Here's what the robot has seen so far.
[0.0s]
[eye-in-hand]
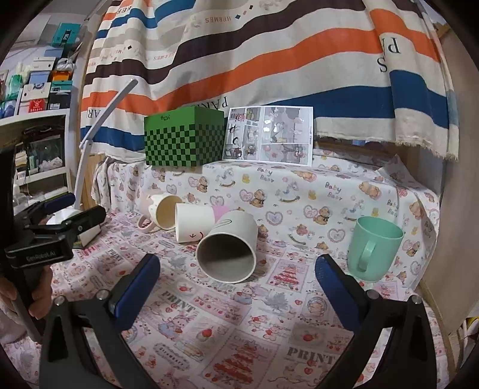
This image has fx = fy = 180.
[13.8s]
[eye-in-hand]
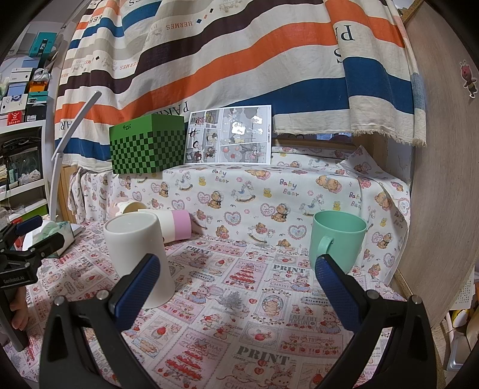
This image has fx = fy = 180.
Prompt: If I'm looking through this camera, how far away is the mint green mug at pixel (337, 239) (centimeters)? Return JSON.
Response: {"result_cm": 22.1}

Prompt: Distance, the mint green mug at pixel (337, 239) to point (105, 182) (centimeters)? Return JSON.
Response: {"result_cm": 62.0}

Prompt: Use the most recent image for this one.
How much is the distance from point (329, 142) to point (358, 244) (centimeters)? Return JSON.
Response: {"result_cm": 27.8}

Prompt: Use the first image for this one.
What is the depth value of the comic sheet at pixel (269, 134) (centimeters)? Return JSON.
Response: {"result_cm": 42.8}

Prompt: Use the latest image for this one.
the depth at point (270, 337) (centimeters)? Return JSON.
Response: {"result_cm": 16.0}

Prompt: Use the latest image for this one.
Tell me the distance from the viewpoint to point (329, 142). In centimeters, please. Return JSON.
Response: {"result_cm": 39.7}

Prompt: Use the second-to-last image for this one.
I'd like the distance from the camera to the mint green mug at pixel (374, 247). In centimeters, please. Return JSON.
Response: {"result_cm": 19.3}

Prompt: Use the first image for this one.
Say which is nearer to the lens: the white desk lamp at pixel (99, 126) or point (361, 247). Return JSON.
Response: {"result": "point (361, 247)"}

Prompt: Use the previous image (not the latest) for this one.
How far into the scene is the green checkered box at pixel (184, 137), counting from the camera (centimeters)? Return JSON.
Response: {"result_cm": 36.9}

